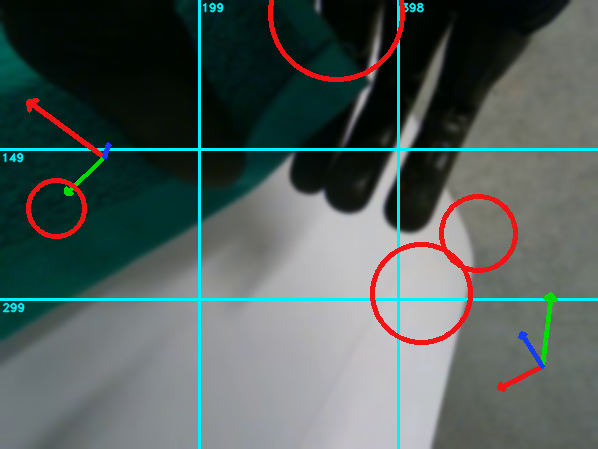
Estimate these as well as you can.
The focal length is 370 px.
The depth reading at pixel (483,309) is 25 inches.
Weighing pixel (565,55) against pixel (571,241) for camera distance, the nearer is pixel (565,55).
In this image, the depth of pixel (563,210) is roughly 20 inches.
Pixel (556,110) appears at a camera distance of 19 inches.
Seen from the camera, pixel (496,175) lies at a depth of 21 inches.
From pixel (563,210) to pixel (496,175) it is 4 inches.
